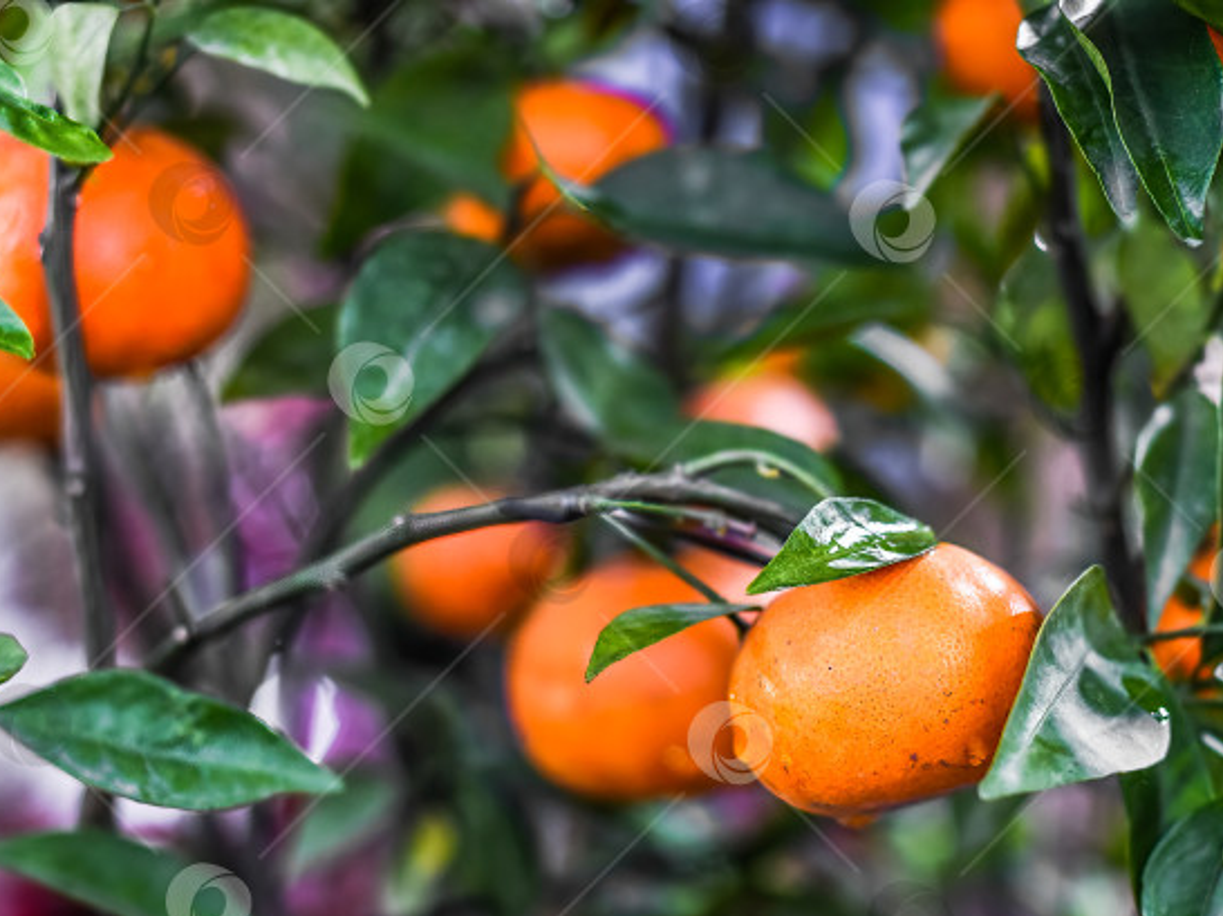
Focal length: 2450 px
(1) Give me the direct distance from the green leaf seen at (157, 742) to the ripe orange mandarin seen at (883, 684). Use centimetres. Round it. Don't use digits.
Solution: Thirteen centimetres
(2) How far is the point at (986, 32) from where the picture was taken? Use centimetres. Round it. Don't use digits.
Solution: Fifty-five centimetres
(3) camera to the point at (455, 131) distance pls
Use centimetres. Round it. Don't use digits.
Solution: Fifty-six centimetres
(4) what depth is the ripe orange mandarin seen at (883, 684) at
Use centimetres. Round it. Don't use digits.
Solution: Forty centimetres
